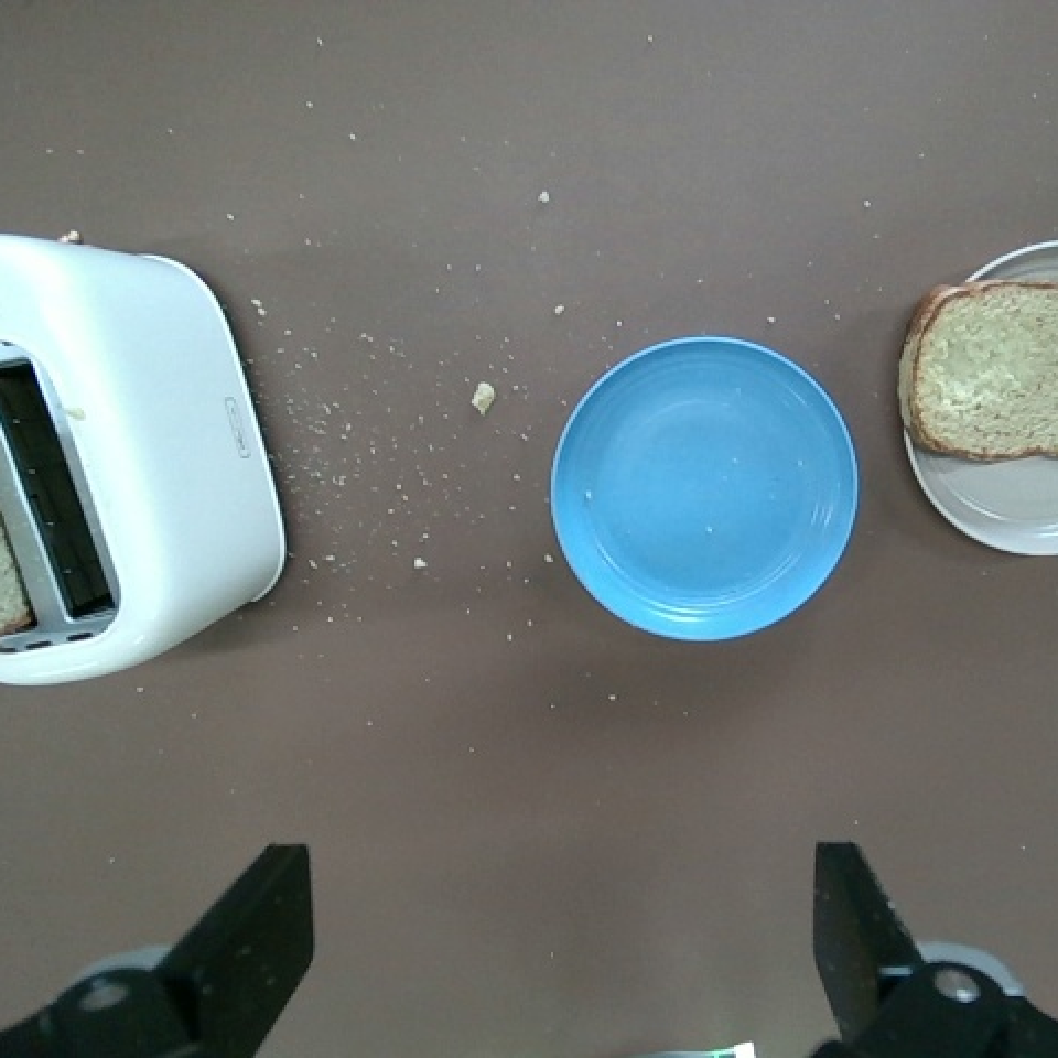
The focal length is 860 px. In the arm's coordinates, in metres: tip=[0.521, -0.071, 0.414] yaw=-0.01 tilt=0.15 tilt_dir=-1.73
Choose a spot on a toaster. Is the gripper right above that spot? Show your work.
Toaster: at (87, 362)
Where the gripper would land: (617, 485)
Gap right in the picture ≈ -0.247 m
Gap up in the picture ≈ 0.093 m
Picture right, in the arm's axes = (cos(yaw), sin(yaw)) = (cos(-0.01), sin(-0.01)) = (1.000, -0.010)
Picture up, in the arm's axes = (-sin(yaw), cos(yaw)) = (0.010, 1.000)
Move = gap right * picture right + gap up * picture up = -0.247 * (1.000, -0.010) + 0.093 * (0.010, 1.000) = (-0.246, 0.095) m
Goal = tip + move = (0.521, -0.071) + (-0.246, 0.095) = (0.275, 0.024) m
Length of the move = sqrt((-0.246)^2 + 0.095^2) = 0.264 m
Lined up (within 0.02 m)? 0.264 >= 0.02, so no
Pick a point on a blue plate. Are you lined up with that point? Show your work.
Blue plate: at (704, 497)
Where the gripper would land: (617, 485)
Gap right in the picture ≈ 0.057 m
Gap up in the picture ≈ -0.009 m
Picture right, in the arm's axes = (cos(yaw), sin(yaw)) = (cos(-0.01), sin(-0.01)) = (1.000, -0.010)
Picture up, in the arm's axes = (-sin(yaw), cos(yaw)) = (0.010, 1.000)
Move = gap right * picture right + gap up * picture up = 0.057 * (1.000, -0.010) + (-0.009) * (0.010, 1.000) = (0.057, -0.010) m
Goal = tip + move = (0.521, -0.071) + (0.057, -0.010) = (0.578, -0.081) m
Length of the move = sqrt(0.057^2 + (-0.010)^2) = 0.058 m
Lined up (within 0.02 m)? 0.058 >= 0.02, so no
